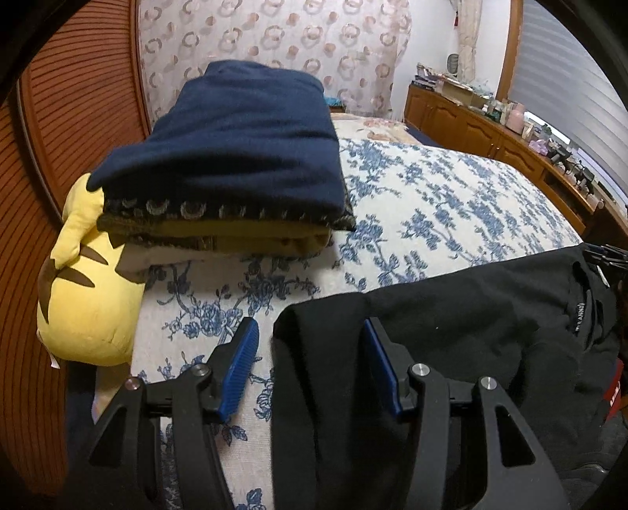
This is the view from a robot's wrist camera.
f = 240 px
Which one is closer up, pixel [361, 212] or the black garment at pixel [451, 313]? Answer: The black garment at pixel [451, 313].
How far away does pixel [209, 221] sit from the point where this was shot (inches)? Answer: About 5.3 inches.
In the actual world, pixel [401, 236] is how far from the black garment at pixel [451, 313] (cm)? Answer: About 8.1 centimeters, straight-line.
